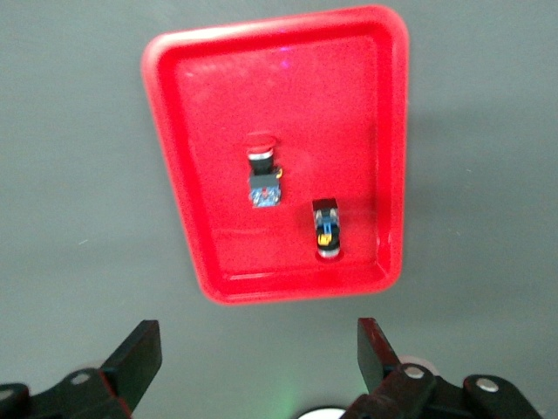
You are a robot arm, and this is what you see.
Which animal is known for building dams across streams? The beaver
How much distance separates the camera from the red tray near (208, 131) in cm? Tell me briefly. Maybe 38.9 centimetres.
How far is point (82, 357) to point (267, 347) in cm? Tell me briefly. roughly 30.0 centimetres
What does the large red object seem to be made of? It seems to be made of plastic.
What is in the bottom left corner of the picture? A black gripper finger
Give an estimate of the distance between point (296, 120) and the red tray near (208, 131). In cm, please. Tell me briefly. roughly 10.2 centimetres
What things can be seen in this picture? A red tray holding two small toy-like objects sits on a grey surface, with black gripper fingers at the bottom edge.
In terms of distance from the camera, by what margin does point (82, 357) exceed point (213, 78) in cm? Tell me briefly. Close to 17.4 centimetres.
